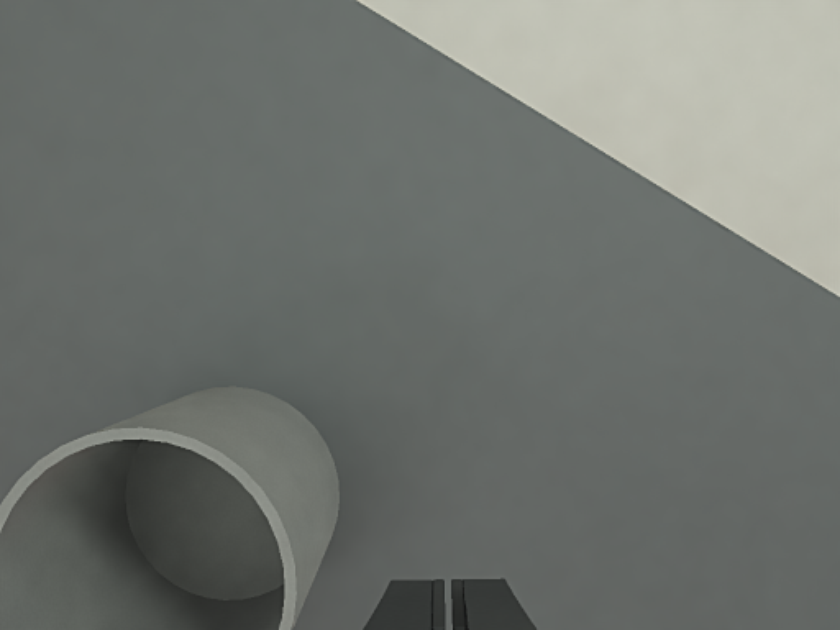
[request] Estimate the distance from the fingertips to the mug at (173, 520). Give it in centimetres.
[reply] Roughly 17.1 centimetres.
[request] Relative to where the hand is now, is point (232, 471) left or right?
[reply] Left.
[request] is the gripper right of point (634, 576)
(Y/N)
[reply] N.
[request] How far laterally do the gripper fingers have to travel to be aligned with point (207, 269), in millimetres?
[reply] 89 millimetres to the left.
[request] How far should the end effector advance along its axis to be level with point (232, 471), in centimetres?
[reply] Roughly 6.0 centimetres.
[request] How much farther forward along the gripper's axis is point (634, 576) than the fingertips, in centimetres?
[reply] Roughly 14.0 centimetres.
